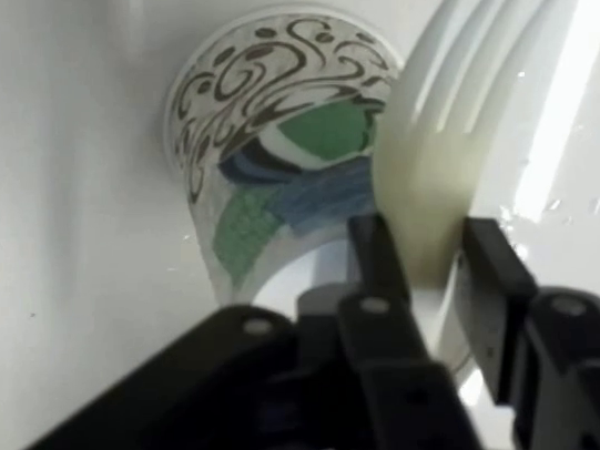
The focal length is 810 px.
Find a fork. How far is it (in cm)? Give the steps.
Position in the image: (457, 81)
Edge pixels: (388, 101), (491, 142)
Span in pixels = √((491 − 388)² + (142 − 101)²) = 111 px
Physical span ≈ 2.4 cm
Distance from the camera = focal length × physical span ÷ span in pixels = 810 × 2.4 ÷ 111 = 17.5 cm
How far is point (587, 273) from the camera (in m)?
0.341
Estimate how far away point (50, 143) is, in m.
0.282
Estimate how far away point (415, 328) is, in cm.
12.1
